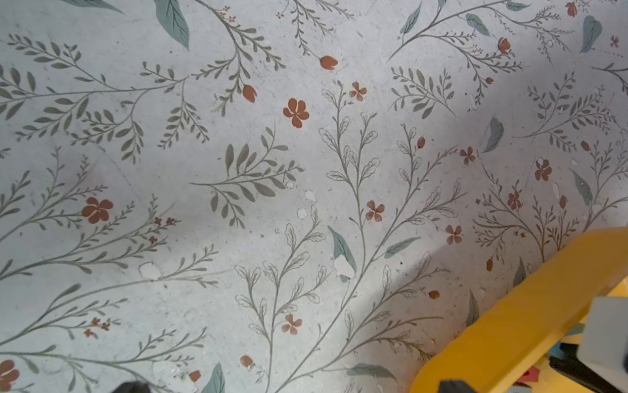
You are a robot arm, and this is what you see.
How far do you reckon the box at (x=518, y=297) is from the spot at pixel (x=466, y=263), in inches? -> 1.6 in
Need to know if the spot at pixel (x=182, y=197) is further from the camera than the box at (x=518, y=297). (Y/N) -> N
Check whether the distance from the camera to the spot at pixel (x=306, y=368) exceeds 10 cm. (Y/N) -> Y
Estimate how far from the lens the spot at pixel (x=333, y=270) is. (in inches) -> 8.6 in
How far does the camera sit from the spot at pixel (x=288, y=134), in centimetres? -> 21.8 cm
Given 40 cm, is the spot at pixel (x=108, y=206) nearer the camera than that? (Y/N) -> Y
